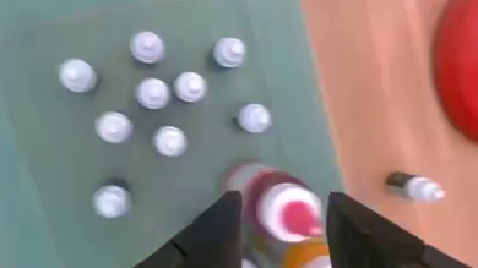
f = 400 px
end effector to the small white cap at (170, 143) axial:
12.2 centimeters
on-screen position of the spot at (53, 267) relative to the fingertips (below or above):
Below
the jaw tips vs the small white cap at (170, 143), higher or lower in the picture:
Lower
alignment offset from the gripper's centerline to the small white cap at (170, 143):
Left by 5.7 centimeters; down by 2.1 centimeters
